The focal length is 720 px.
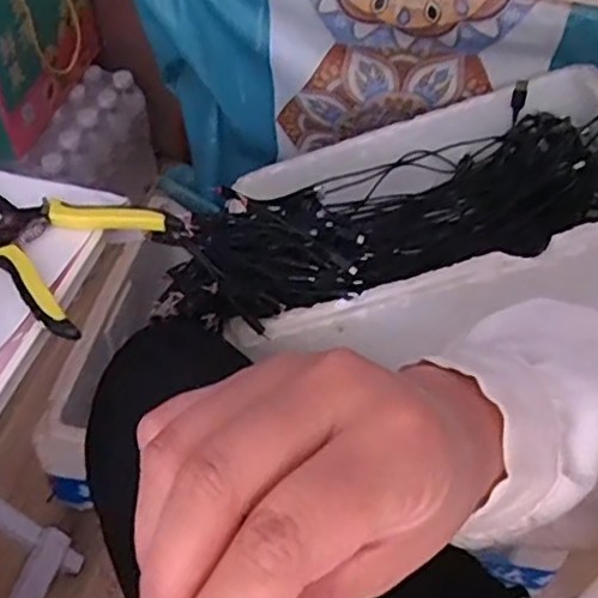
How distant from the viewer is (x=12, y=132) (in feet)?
3.201

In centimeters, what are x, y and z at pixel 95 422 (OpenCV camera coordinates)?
(-15.8, 9.5, 56.3)

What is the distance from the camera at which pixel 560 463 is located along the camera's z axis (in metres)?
0.282

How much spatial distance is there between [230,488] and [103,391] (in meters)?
0.408

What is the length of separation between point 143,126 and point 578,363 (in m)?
1.008

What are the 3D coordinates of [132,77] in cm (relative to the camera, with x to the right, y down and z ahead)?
(-27.4, -36.5, 116.2)

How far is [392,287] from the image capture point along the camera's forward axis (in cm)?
65.5

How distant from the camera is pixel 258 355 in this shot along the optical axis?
67.7 centimetres

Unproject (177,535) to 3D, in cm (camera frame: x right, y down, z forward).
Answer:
(-2.9, 5.6, 17.5)

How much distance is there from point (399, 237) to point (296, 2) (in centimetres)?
29.5

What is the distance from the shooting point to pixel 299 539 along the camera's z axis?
167 millimetres

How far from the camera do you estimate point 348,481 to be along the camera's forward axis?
6.92 inches

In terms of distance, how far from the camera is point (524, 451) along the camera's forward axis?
26.9cm

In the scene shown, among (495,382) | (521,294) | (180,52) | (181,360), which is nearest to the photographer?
(495,382)

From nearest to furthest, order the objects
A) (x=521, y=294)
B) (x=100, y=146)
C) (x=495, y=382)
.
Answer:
(x=495, y=382) < (x=521, y=294) < (x=100, y=146)

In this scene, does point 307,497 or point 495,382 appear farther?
point 495,382

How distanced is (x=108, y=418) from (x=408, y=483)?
1.376 feet

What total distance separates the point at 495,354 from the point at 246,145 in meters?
0.668

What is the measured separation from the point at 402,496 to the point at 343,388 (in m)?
0.032

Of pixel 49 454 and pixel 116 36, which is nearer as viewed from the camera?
pixel 49 454

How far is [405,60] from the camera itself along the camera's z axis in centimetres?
82.5

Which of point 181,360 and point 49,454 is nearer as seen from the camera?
point 181,360

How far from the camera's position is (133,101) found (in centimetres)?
117.3
